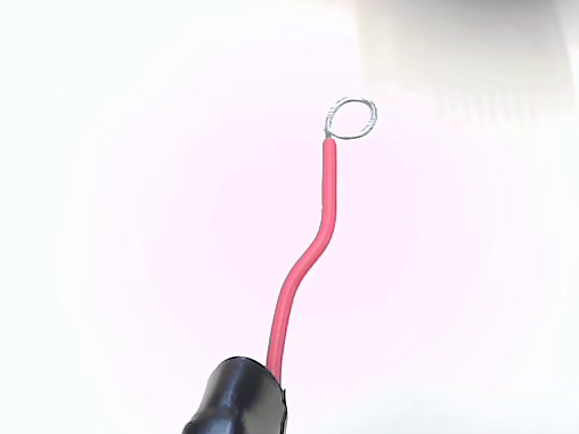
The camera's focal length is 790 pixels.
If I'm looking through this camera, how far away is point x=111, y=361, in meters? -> 0.277
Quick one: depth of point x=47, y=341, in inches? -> 11.2
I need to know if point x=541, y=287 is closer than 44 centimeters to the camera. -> Yes.
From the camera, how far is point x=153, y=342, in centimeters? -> 27.8
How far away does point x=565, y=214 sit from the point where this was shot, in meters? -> 0.279
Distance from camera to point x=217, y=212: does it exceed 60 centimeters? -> No.
